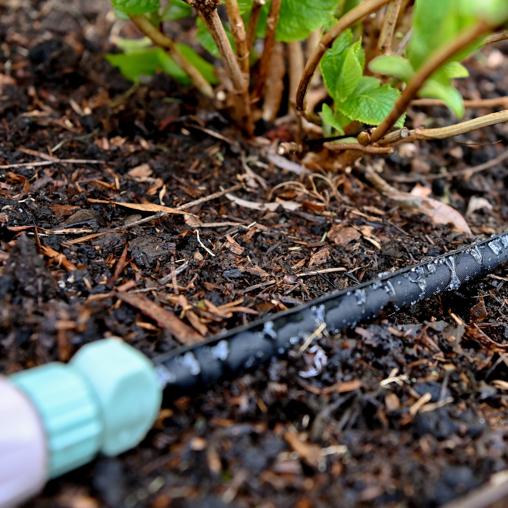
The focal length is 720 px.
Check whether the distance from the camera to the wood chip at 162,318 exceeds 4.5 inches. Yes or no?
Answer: yes
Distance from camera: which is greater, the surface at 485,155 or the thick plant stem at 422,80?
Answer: the surface at 485,155
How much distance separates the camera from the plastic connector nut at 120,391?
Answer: 8.9 inches
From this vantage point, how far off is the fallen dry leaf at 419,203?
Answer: 15.0 inches
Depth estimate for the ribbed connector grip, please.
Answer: 8.7 inches
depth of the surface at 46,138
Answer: 14.8 inches
